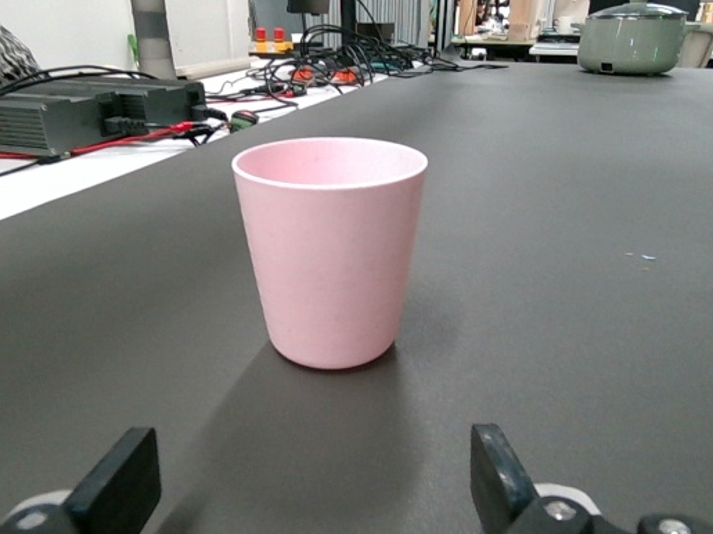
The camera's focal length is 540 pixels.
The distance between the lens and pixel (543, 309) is 10.6 in.
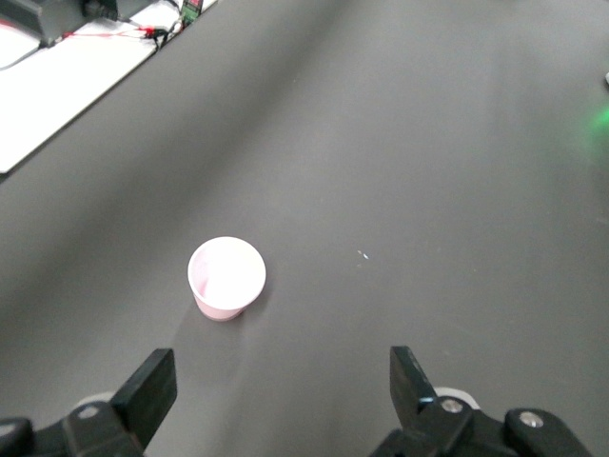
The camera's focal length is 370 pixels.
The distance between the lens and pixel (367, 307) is 19.2 in.
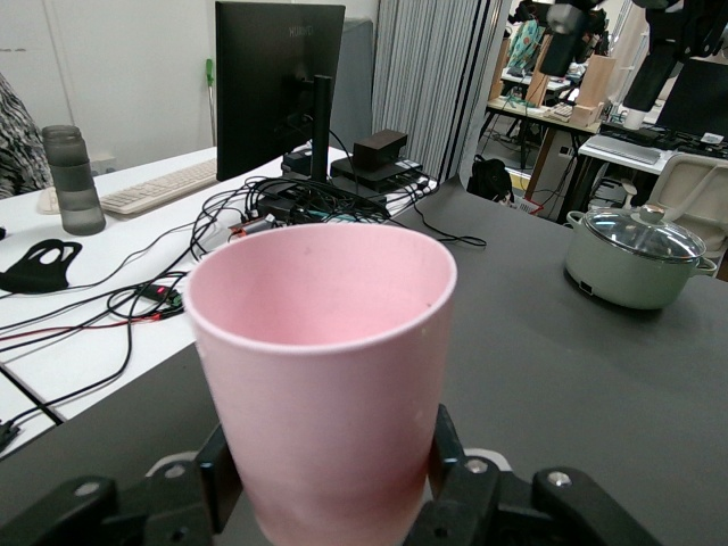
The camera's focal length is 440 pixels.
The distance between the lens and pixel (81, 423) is 22.0 in.
